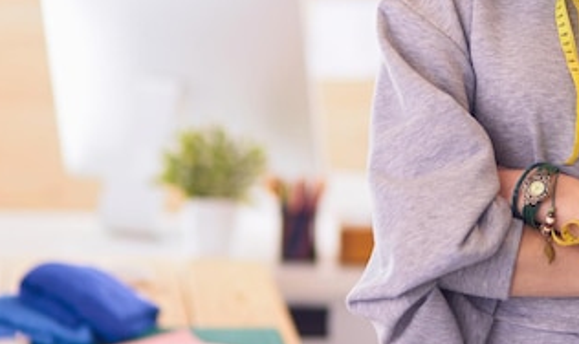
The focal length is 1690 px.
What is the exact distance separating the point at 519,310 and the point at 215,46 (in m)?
1.86

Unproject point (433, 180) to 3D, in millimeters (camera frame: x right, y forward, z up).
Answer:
(123, 1441, -7)

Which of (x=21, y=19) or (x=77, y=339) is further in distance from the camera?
(x=21, y=19)

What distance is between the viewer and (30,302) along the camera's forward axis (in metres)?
2.39

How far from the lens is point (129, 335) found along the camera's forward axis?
95.3 inches

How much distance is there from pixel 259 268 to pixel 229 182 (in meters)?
0.26

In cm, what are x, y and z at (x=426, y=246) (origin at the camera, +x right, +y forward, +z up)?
(11, 141, -6)

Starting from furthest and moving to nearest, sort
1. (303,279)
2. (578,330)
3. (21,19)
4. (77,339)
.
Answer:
(21,19) > (303,279) > (77,339) > (578,330)

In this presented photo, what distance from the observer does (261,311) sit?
8.64 ft

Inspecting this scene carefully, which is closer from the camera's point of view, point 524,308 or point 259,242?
point 524,308

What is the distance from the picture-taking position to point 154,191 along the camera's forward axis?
340 centimetres

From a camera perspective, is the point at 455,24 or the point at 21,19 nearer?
the point at 455,24

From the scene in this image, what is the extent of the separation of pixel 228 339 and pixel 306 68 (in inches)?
35.7

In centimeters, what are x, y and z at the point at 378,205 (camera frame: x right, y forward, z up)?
(8, 146, -3)

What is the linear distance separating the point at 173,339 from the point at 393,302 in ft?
3.41

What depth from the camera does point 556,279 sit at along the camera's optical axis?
4.74 ft

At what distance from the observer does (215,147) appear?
125 inches

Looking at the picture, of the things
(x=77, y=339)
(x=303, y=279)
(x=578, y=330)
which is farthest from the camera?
(x=303, y=279)

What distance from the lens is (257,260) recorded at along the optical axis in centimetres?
318

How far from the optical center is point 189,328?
8.27 feet

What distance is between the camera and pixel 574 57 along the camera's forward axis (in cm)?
144

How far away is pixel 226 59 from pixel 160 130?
19 centimetres

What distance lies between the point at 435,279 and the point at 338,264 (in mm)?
1754
